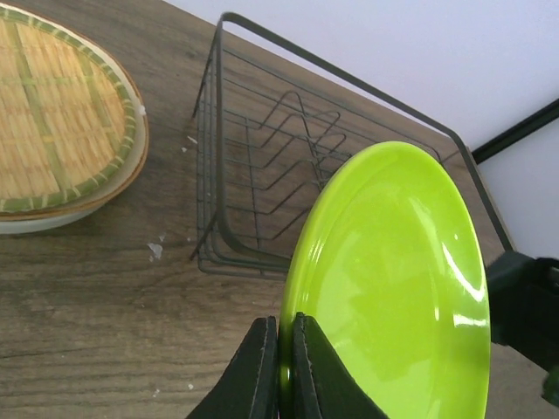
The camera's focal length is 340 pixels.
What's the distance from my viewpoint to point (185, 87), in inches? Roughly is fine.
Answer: 16 inches.
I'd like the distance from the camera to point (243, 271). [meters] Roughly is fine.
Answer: 0.34 meters.
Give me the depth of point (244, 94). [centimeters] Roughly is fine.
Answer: 47 centimeters.
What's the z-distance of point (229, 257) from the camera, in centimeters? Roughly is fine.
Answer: 34 centimeters.
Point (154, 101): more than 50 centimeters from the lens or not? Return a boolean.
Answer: False
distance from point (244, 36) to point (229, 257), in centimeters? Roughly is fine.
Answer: 38 centimeters.
